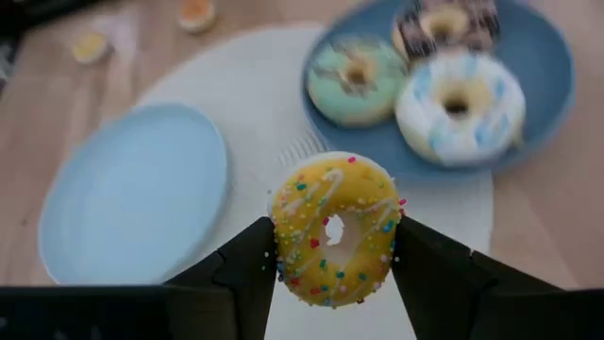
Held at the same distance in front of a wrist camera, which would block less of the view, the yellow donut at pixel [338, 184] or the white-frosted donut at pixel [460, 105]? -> the yellow donut
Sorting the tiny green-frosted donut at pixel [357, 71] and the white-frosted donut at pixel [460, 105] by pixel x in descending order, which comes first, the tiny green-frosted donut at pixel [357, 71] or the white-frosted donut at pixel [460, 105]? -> the white-frosted donut
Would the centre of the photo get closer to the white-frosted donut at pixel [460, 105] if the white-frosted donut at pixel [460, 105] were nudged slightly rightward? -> no
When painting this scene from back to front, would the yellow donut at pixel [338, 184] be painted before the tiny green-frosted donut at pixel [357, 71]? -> no
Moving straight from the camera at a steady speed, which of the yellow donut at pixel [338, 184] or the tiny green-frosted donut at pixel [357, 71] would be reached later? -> the tiny green-frosted donut
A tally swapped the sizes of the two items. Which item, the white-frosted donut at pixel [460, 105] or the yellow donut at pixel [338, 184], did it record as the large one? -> the yellow donut
